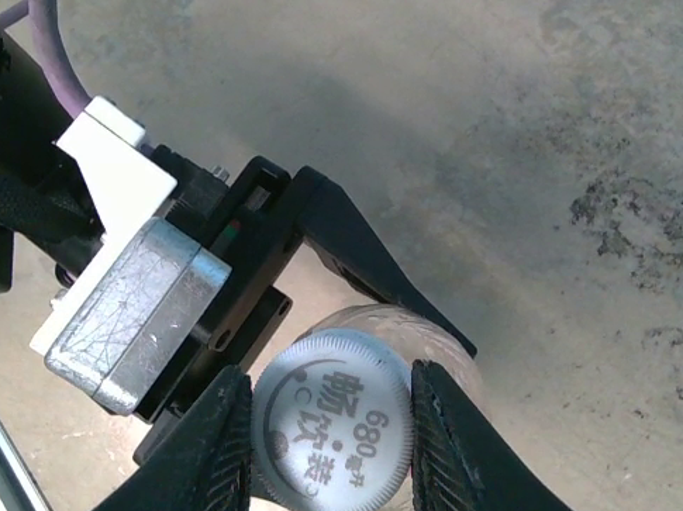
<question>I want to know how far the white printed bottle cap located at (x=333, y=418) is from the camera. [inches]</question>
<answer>roughly 3.7 inches</answer>
